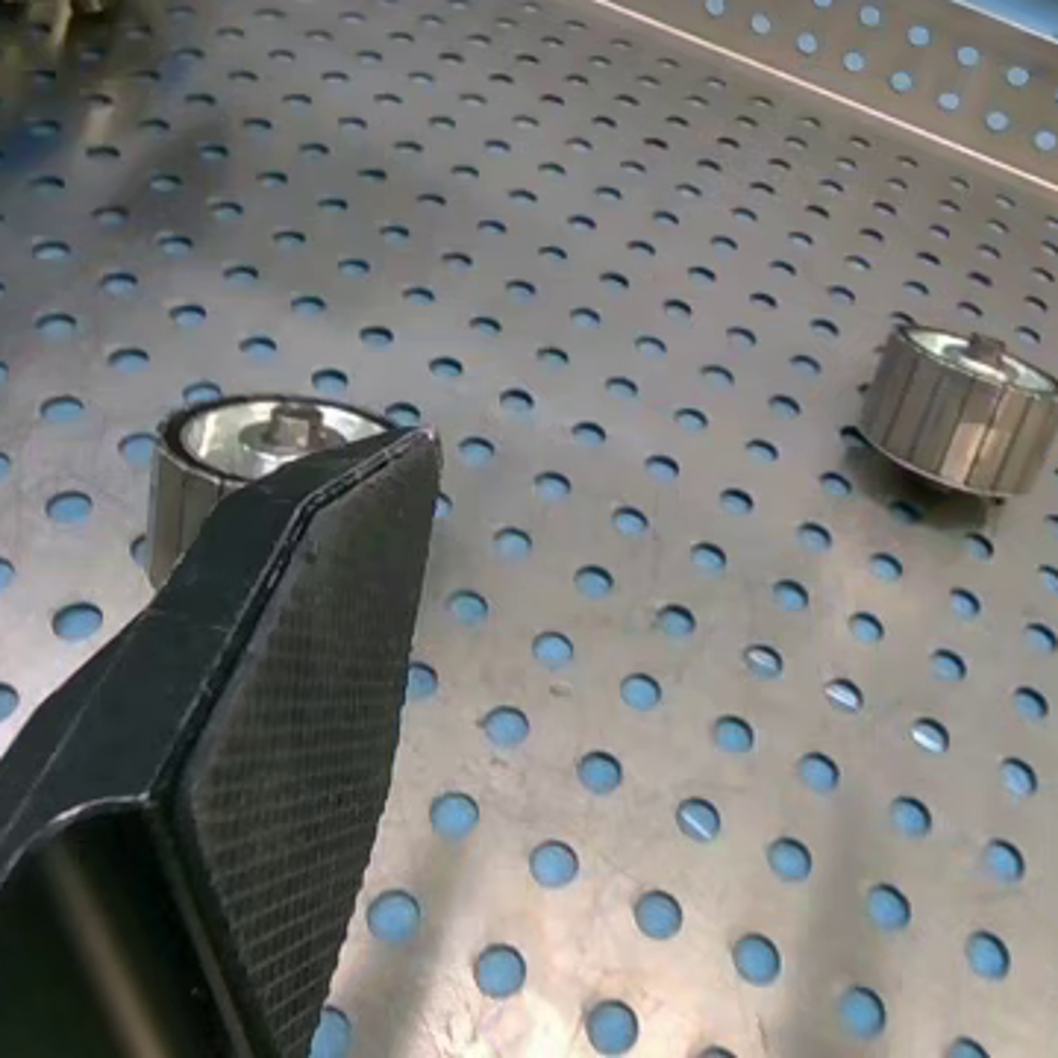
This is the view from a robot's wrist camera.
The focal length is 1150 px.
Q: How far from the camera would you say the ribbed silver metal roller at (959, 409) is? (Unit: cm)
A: Approximately 20.9 centimeters.
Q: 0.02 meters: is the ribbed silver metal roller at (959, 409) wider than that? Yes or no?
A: Yes.
